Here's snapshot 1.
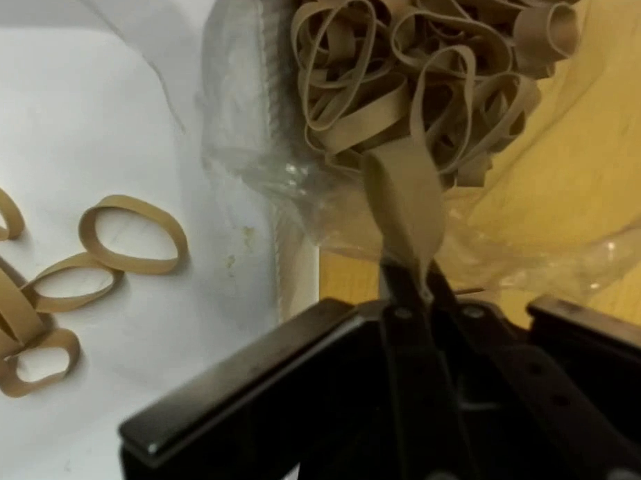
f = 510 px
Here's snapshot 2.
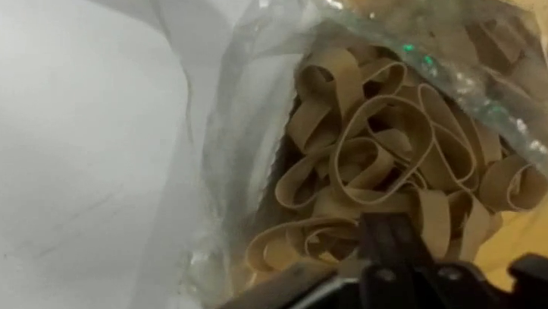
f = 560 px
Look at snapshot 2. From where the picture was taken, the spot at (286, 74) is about 9 in away.
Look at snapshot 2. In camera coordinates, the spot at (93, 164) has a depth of 10 in.
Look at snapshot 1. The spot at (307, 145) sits 9 in from the camera.
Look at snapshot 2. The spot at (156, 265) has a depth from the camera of 10 in.
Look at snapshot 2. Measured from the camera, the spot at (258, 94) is 9 in away.
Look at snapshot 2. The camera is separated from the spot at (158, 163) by 10 in.
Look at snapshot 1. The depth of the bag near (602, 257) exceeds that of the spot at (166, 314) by 5 in.
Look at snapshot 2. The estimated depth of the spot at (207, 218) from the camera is 10 in.
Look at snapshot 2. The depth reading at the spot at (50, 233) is 11 in.
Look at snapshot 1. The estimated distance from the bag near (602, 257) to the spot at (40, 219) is 15 in.
